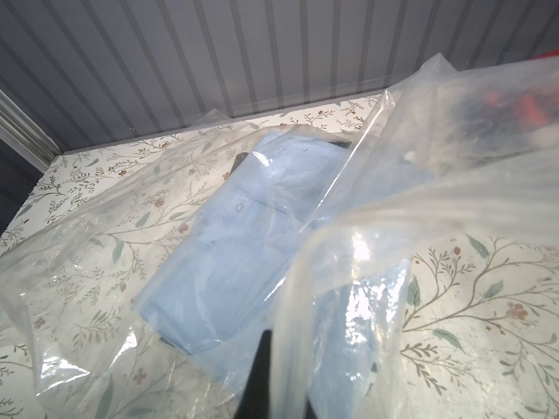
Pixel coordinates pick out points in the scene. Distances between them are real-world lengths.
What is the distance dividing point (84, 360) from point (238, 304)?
0.204m

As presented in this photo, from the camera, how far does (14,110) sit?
17.38 inches

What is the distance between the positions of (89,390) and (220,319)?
0.570ft

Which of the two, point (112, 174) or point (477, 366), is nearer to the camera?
point (477, 366)

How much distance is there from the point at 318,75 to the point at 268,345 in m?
0.485

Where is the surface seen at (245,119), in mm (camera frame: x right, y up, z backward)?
(-69, 169, -472)

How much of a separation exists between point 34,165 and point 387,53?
2.461ft

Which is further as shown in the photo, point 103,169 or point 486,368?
point 103,169

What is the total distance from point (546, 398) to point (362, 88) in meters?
0.478

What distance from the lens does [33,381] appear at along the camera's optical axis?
249 mm

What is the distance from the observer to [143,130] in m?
0.506

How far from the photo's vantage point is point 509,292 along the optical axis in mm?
243

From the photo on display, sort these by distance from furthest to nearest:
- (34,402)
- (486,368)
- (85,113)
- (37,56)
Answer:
(85,113), (37,56), (34,402), (486,368)

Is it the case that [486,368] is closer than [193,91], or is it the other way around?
[486,368]

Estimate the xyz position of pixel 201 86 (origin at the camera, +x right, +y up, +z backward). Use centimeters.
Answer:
(-15.2, 22.3, -45.0)

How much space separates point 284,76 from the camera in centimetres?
45.2

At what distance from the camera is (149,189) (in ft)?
1.304

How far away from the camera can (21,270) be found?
1.101 ft

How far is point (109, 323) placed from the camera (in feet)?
0.902

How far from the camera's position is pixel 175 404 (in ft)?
0.722

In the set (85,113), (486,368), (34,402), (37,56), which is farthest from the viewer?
(85,113)

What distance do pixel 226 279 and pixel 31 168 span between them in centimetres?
57.0

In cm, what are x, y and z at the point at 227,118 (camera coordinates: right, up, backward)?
(-10.6, 17.2, -47.2)
